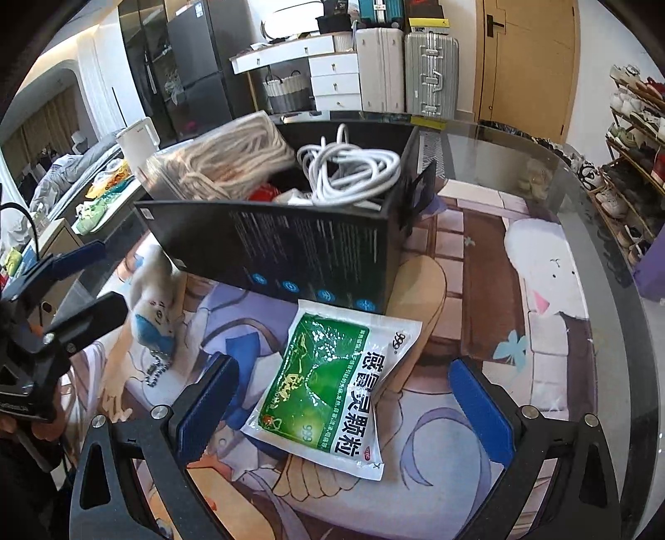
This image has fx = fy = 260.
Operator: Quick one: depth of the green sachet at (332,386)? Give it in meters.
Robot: Depth: 0.112 meters.
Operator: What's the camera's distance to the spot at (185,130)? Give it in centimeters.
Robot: About 188.9 centimeters.
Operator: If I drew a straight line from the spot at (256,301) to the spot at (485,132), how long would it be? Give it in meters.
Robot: About 0.499 meters.
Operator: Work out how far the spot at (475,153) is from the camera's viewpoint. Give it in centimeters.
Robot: It's about 30.5 centimeters away.
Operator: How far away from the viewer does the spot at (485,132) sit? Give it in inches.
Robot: Roughly 14.6 inches from the viewpoint.
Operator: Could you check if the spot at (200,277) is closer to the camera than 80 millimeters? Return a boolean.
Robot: False
